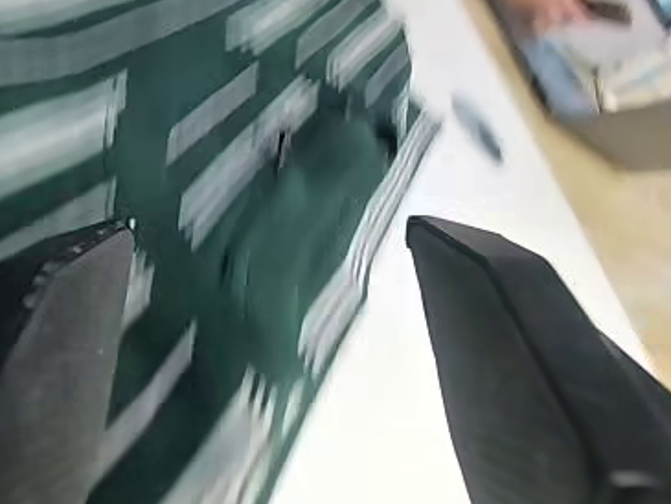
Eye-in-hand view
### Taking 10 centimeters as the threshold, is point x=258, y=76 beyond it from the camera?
Yes.

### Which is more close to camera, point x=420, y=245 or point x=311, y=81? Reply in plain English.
Between point x=420, y=245 and point x=311, y=81, the lens is nearest to point x=420, y=245.

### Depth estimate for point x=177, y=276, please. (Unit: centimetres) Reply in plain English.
Along the camera's viewing axis, point x=177, y=276 is 14.6 centimeters out.

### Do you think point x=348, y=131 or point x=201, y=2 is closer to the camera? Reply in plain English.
Between point x=348, y=131 and point x=201, y=2, the lens is nearest to point x=201, y=2.

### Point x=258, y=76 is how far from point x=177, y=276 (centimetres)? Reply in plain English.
Between point x=177, y=276 and point x=258, y=76, the distance is 10.3 centimeters.

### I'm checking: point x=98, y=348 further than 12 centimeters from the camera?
No.

